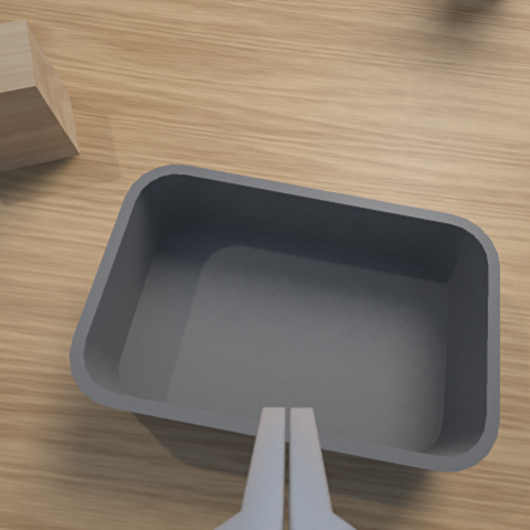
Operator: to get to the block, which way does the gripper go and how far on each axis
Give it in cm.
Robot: 13.2 centimeters to the left, 7.2 centimeters up, 13.6 centimeters forward
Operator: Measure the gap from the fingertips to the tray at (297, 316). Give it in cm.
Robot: 12.0 centimeters
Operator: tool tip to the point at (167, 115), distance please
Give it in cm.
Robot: 21.9 centimeters
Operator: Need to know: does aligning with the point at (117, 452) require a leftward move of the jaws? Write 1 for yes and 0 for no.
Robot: 1
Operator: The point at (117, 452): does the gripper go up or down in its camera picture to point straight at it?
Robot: down
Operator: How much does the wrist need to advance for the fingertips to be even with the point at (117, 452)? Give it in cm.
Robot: 7.4 centimeters
